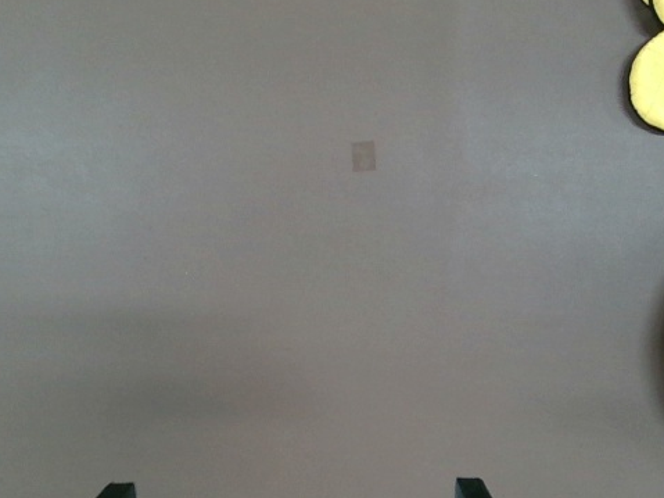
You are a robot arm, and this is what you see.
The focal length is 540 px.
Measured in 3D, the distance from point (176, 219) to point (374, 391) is 28 centimetres.
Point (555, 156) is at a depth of 55 centimetres.
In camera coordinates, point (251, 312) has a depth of 56 centimetres.
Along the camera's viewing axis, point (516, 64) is 55 centimetres out.
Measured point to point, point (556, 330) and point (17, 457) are 60 centimetres apart.
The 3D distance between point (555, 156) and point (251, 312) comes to 35 centimetres.
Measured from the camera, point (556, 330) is 55 centimetres away.
